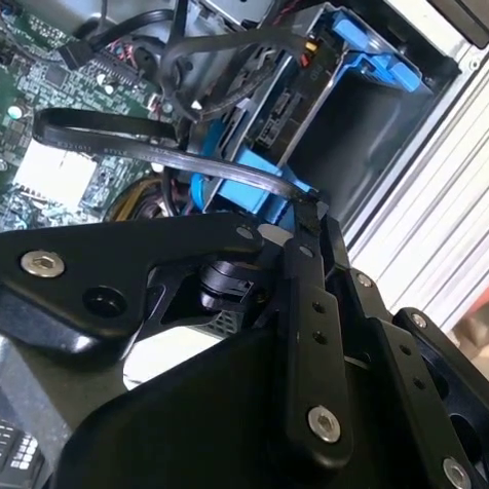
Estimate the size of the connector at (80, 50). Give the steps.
True span ≈ 1.9 cm
Edges: (63, 61), (90, 45)
Span in the image = √((90 − 63)² + (61 − 45)²) = 31 px
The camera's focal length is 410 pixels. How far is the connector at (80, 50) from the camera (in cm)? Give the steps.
Distance = focal length × true span / span in the image = 410 × 1.9 / 31 = 25.1 cm
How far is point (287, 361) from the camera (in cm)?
7.4
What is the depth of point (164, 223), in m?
0.10
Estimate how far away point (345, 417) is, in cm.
6.7
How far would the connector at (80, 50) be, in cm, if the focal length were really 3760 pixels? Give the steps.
Distance = focal length × true span / span in the image = 3760 × 1.9 / 31 = 230.5 cm
